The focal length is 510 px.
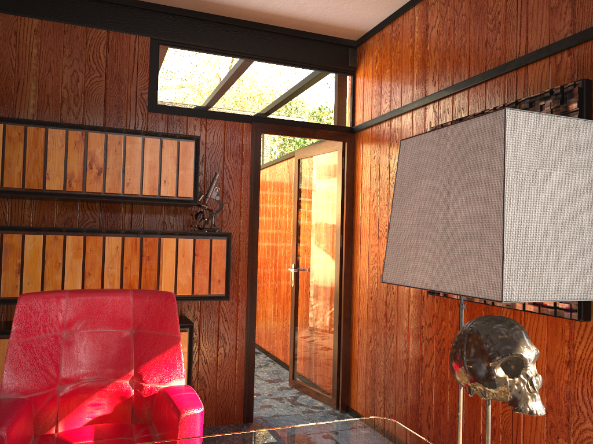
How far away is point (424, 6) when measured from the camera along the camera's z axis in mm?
2871

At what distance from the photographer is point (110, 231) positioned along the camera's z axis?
8.93 feet

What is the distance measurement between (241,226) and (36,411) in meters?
1.73

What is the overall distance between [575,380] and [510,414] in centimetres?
39

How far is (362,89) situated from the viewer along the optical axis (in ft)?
11.5

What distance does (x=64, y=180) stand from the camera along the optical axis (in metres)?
2.65

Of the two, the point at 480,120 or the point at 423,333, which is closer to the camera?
the point at 480,120

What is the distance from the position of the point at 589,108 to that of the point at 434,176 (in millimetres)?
1314

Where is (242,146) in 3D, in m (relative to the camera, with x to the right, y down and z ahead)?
(-0.34, -0.49, 3.30)

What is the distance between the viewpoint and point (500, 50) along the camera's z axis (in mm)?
2306

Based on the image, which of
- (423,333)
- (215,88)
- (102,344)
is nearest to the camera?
(102,344)

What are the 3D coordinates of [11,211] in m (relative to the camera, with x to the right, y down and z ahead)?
(-1.56, -0.06, 2.81)

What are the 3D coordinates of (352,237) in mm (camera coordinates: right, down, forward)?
(392, 110, 3563)

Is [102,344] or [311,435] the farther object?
[102,344]

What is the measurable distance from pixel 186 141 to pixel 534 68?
1.76 meters

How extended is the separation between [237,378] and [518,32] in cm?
247

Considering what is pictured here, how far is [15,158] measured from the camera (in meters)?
2.54

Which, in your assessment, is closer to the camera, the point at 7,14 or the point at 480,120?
the point at 480,120

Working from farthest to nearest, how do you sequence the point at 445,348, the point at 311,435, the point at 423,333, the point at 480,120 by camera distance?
the point at 423,333 → the point at 445,348 → the point at 311,435 → the point at 480,120

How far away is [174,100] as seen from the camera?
317 cm

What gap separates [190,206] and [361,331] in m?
1.38

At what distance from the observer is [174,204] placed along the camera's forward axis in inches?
117

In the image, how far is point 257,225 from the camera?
331 cm
